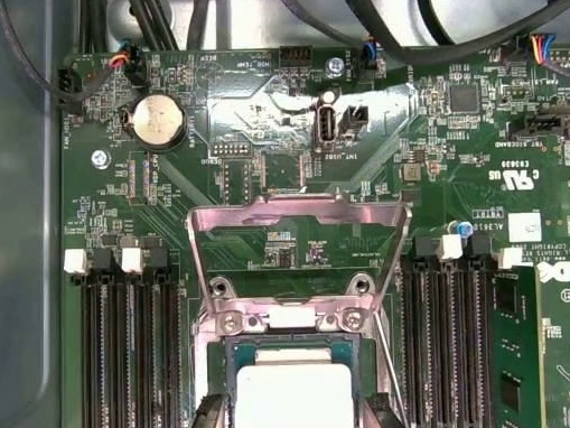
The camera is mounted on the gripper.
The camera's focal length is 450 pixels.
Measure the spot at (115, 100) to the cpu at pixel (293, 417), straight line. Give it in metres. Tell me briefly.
The distance from the spot at (115, 100) to the cpu at pixel (293, 417) is 0.141 m.
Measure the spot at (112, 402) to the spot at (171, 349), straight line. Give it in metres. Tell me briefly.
The distance from the spot at (112, 402) to the spot at (171, 349) is 0.031 m.
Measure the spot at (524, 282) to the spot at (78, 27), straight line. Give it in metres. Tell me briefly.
The distance from the spot at (524, 282) to the spot at (78, 27) is 0.205 m.
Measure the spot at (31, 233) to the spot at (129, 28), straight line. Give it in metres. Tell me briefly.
The distance from the spot at (31, 233) to the spot at (129, 28) is 0.100 m.
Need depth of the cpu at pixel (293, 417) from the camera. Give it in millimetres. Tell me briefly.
Looking through the camera, the cpu at pixel (293, 417) is about 162 mm away.
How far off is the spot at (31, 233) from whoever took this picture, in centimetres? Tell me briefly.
Relative to the camera, the spot at (31, 233) sits at a depth of 15.6 cm.
